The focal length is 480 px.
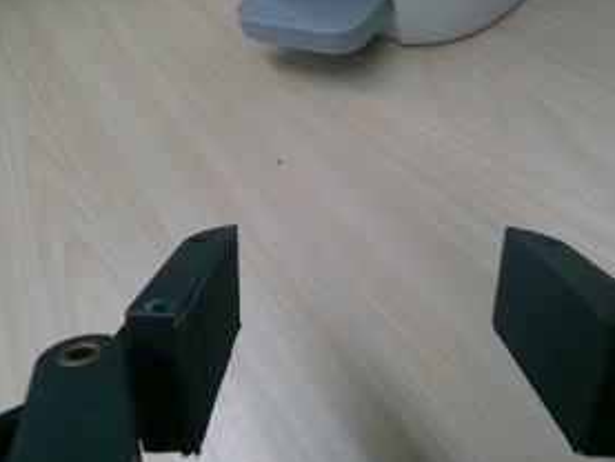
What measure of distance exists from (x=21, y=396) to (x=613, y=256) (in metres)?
0.206

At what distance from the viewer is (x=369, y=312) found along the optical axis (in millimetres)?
159

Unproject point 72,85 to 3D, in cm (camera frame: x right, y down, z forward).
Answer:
(-13.4, -8.3, 27.6)

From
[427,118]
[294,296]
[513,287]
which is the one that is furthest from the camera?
[427,118]

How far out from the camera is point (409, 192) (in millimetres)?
182

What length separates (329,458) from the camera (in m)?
0.137

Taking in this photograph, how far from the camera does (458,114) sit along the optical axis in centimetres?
19.7

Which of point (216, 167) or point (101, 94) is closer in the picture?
point (216, 167)

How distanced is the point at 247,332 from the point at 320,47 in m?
0.121

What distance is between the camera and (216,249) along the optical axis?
0.090 metres

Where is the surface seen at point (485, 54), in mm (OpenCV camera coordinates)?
(80, -79, 213)

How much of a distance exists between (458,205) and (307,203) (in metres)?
0.057

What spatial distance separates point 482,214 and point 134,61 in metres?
0.212

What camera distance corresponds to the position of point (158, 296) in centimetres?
7.4

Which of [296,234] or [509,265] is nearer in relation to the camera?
[509,265]

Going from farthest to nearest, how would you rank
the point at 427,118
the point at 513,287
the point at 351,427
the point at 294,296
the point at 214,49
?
1. the point at 214,49
2. the point at 427,118
3. the point at 294,296
4. the point at 351,427
5. the point at 513,287

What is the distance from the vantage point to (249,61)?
0.820 ft

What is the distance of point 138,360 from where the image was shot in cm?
7.0

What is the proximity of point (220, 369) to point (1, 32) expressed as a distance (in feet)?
1.159

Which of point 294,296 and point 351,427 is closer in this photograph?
point 351,427

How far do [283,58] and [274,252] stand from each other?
114mm

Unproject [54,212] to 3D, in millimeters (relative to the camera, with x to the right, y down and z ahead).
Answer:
(-114, -9, 221)

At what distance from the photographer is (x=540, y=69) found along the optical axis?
200mm
